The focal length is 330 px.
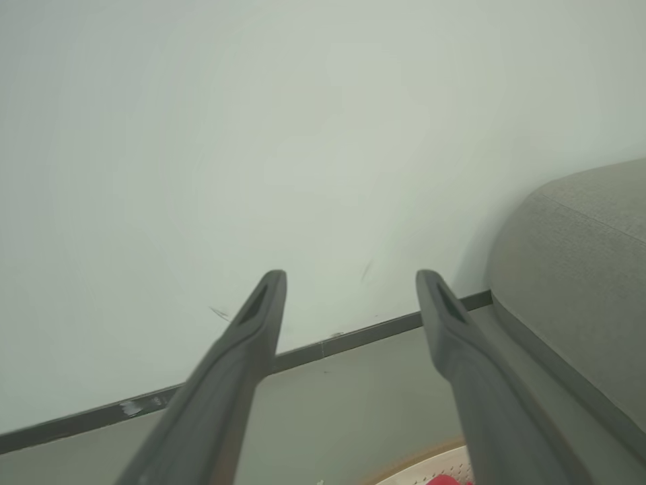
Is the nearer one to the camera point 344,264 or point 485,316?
point 344,264

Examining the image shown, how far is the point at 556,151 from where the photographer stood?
1.874 feet

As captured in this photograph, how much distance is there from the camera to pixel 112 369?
21.84 inches

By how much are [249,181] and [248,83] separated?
124mm

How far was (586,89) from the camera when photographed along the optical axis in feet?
1.692

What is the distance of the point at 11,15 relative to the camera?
31.4 cm

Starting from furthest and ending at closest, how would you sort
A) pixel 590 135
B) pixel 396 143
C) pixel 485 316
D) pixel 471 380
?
pixel 485 316
pixel 590 135
pixel 396 143
pixel 471 380

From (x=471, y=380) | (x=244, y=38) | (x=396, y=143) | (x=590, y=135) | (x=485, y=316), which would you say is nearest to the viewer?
(x=471, y=380)

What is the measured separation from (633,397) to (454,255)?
0.344 meters

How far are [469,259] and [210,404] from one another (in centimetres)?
67.6

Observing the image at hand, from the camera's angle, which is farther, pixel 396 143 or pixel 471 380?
pixel 396 143

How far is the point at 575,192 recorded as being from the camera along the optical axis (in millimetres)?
468

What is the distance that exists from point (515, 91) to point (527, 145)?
0.106 m

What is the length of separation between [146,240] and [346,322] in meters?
0.377

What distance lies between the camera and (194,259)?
1.627 ft

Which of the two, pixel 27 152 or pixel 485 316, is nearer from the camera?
pixel 27 152

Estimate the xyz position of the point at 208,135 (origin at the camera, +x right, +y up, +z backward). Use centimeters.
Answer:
(-13.9, 13.2, -41.6)

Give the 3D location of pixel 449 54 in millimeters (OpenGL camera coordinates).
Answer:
(175, 262, -434)

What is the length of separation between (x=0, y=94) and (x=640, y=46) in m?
0.923

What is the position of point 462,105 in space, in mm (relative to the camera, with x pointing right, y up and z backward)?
(213, 210, -478)

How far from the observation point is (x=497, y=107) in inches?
19.41

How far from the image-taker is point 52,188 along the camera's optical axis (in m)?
0.402

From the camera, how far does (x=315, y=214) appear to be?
51.0cm
